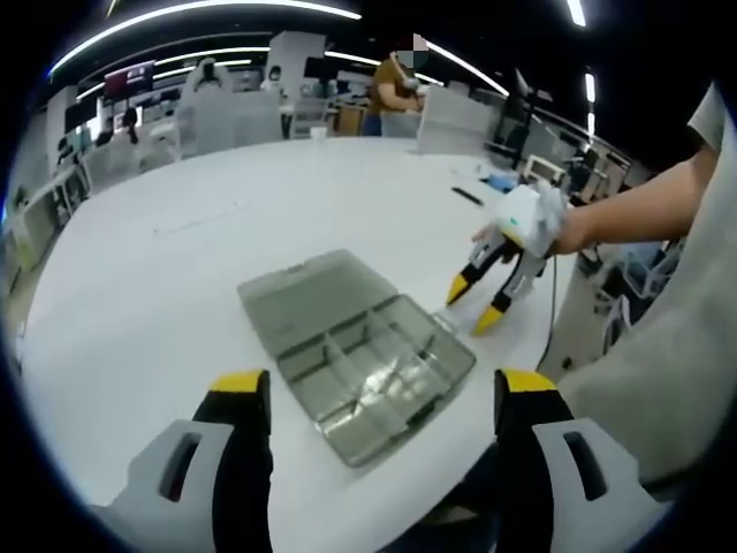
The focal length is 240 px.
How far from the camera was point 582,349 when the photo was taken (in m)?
1.242

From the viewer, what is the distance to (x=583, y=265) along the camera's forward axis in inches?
82.88

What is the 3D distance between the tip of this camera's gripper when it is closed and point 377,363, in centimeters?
14.4

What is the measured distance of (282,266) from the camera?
0.347 metres

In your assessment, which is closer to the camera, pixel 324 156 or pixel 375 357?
pixel 375 357

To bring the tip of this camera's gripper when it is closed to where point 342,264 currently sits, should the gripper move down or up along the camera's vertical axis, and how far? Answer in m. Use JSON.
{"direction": "up", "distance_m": 0.055}

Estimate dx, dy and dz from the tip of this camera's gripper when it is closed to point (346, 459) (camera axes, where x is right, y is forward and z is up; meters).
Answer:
(-0.023, 0.019, -0.095)

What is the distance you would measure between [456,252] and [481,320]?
0.632ft

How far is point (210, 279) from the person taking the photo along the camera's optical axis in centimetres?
29.8

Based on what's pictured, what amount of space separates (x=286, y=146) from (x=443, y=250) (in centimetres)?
82.2

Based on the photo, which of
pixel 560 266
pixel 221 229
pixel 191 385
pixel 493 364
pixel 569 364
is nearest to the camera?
pixel 191 385

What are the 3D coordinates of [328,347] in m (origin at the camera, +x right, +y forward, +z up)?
(-0.049, 0.224, -0.077)

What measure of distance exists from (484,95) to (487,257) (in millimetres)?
5553

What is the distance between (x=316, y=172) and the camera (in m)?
0.668

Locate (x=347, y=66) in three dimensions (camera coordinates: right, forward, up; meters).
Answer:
(-0.589, 3.309, 3.658)

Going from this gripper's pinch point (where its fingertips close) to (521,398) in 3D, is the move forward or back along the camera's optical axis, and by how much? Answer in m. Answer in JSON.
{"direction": "back", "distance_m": 0.048}

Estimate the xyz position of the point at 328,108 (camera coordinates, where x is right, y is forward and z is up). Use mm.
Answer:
(-645, 2590, 2011)

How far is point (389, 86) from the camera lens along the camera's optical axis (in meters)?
1.191

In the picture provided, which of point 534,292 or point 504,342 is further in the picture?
point 534,292

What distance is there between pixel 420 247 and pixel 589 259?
2.839 metres

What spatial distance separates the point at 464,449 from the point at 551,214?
25.0 cm

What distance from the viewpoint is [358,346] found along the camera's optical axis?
0.270 m

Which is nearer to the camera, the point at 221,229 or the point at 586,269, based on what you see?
the point at 221,229

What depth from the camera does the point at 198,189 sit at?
50.6cm

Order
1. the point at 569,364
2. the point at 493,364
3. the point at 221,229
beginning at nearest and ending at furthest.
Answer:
the point at 493,364 → the point at 221,229 → the point at 569,364

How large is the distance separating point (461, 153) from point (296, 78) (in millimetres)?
3193

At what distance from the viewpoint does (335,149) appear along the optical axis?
0.915m
